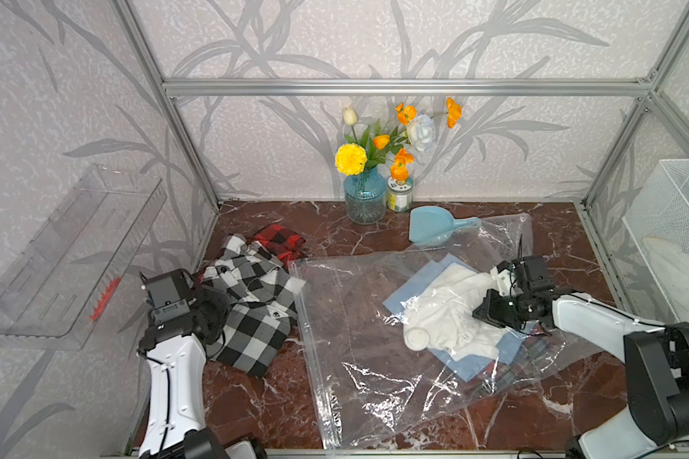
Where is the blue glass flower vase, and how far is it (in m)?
(366, 203), 1.100 m
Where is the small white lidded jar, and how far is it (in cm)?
(399, 200), 117.5 cm
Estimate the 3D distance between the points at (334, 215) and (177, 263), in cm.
45.4
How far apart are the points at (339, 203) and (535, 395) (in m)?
0.755
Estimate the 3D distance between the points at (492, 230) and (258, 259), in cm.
63.3
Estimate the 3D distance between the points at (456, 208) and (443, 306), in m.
0.388
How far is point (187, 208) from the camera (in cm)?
113.3
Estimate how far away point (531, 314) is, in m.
0.716
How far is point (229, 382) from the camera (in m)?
0.881
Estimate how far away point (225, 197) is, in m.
1.256
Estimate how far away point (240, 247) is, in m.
0.958
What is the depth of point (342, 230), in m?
1.163
